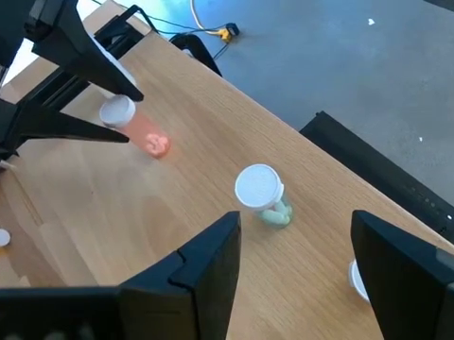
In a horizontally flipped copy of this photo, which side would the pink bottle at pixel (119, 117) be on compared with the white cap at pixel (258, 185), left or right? Right
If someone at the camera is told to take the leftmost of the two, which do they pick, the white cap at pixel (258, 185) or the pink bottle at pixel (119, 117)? The pink bottle
